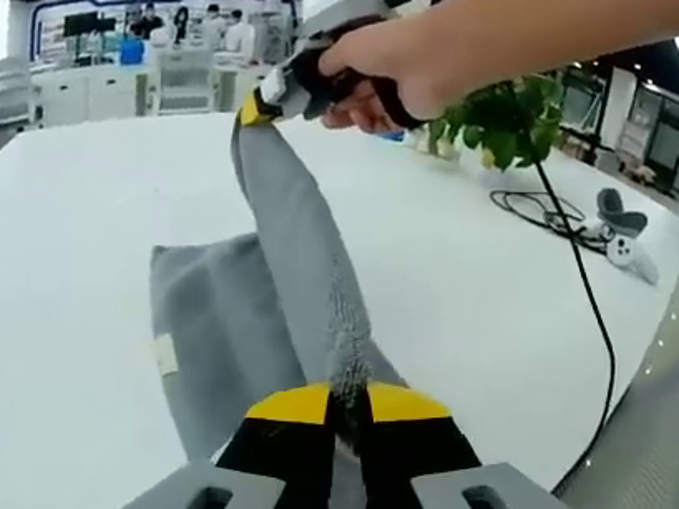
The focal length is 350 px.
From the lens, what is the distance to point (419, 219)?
1.871 ft

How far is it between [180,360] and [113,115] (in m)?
2.634

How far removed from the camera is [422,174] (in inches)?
30.84

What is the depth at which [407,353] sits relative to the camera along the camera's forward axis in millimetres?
319

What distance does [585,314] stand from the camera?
40.1 cm

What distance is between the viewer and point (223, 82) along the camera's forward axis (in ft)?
8.078

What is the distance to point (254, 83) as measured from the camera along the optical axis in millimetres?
2521

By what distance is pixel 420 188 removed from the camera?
2.313 feet

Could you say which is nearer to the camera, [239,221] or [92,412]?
[92,412]

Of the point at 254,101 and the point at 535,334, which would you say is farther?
the point at 535,334

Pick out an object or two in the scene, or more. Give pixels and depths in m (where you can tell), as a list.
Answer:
- potted plant [507, 120]: 0.692 m
- black cable [596, 312]
- white table [7, 319]
- grey towel [299, 236]

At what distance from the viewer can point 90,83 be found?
1870mm

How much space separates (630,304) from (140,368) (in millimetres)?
662

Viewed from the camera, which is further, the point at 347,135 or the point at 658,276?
the point at 347,135

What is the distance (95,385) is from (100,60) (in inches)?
236.75

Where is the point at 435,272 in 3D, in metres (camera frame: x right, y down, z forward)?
(0.123, 0.025, 0.443)

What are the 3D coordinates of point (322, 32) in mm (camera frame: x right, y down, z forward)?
(-15, -170, 233)

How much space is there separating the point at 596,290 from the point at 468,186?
1.307 ft
